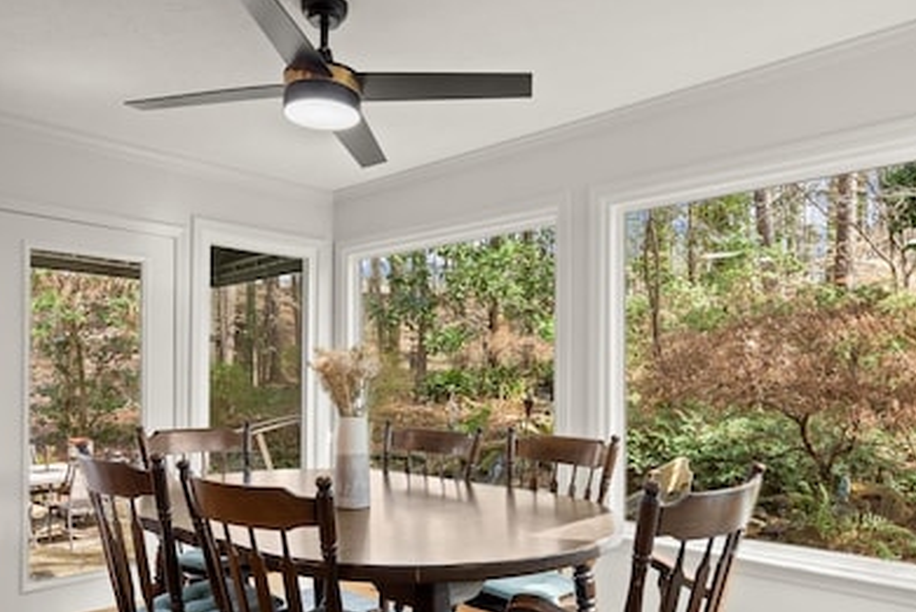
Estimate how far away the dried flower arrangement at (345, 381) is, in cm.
246.3
